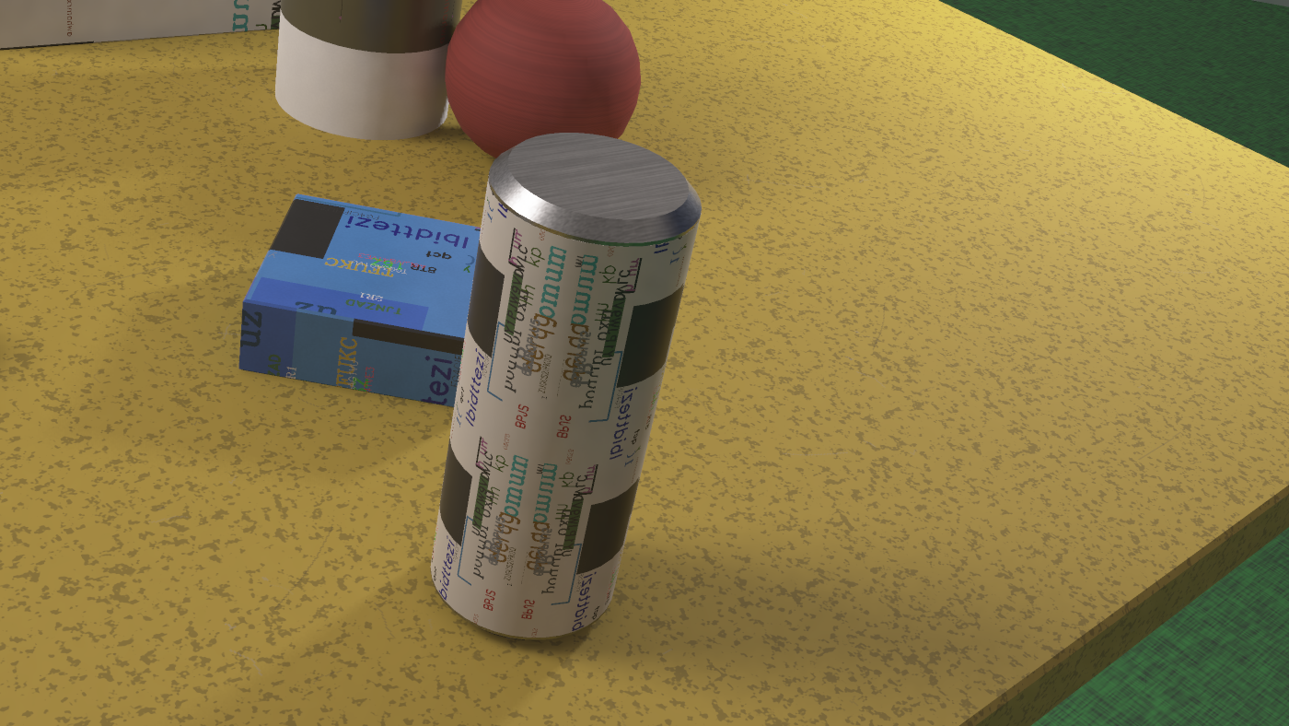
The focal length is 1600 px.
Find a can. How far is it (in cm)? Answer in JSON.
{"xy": [559, 380], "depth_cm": 39.4}
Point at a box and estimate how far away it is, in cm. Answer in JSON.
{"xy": [362, 300], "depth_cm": 52.4}
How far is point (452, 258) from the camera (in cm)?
55.8
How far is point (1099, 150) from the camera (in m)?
0.828
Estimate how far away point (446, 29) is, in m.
0.677
